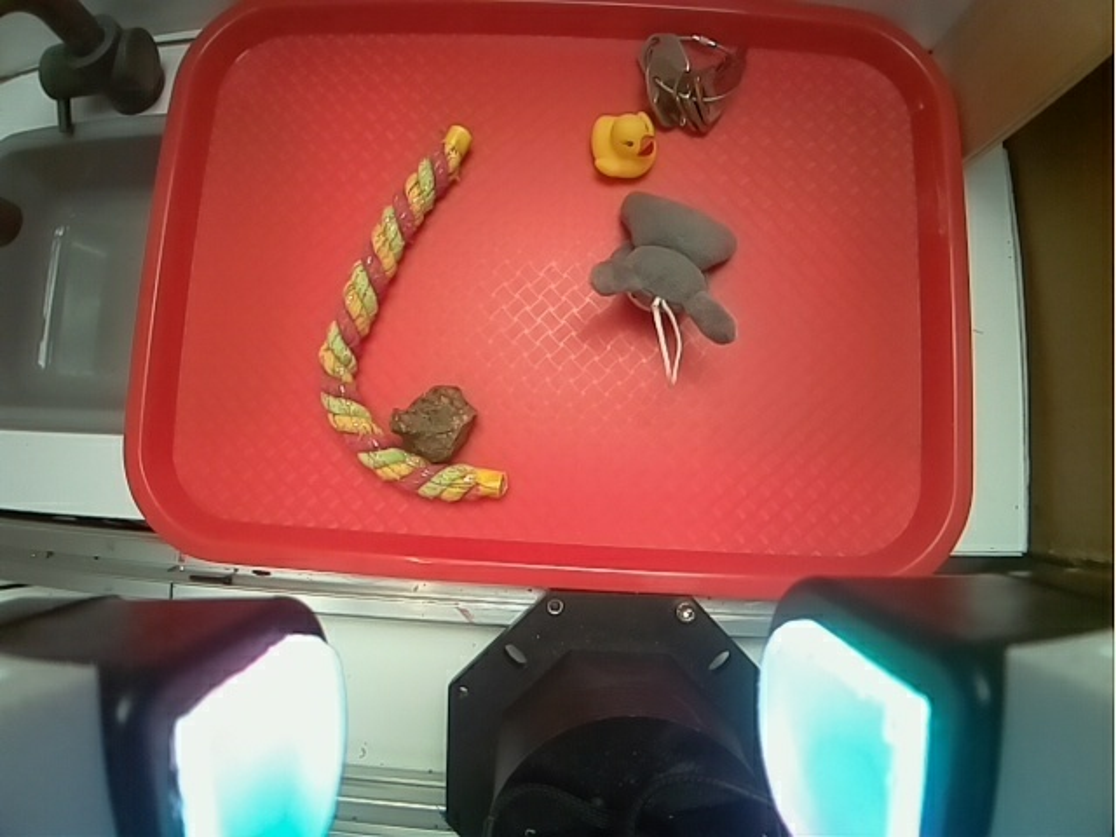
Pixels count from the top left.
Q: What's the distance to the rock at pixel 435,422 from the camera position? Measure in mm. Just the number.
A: 263
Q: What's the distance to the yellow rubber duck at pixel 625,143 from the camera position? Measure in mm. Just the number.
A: 281
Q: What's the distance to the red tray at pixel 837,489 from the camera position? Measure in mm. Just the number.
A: 285
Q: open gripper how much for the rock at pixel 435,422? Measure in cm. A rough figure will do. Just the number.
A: 4
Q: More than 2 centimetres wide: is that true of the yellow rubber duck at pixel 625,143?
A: yes
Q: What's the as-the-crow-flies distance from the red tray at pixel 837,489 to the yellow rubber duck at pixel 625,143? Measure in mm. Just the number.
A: 203
